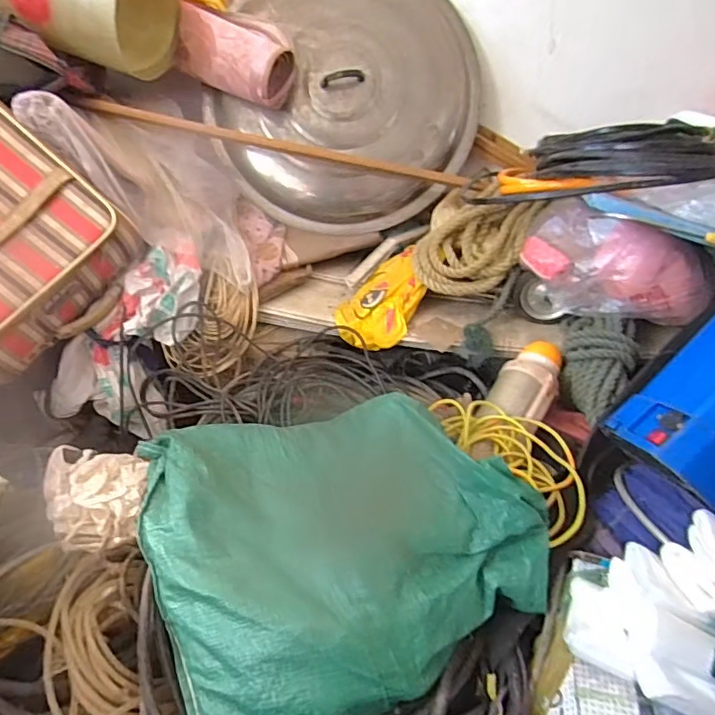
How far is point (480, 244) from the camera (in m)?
1.164
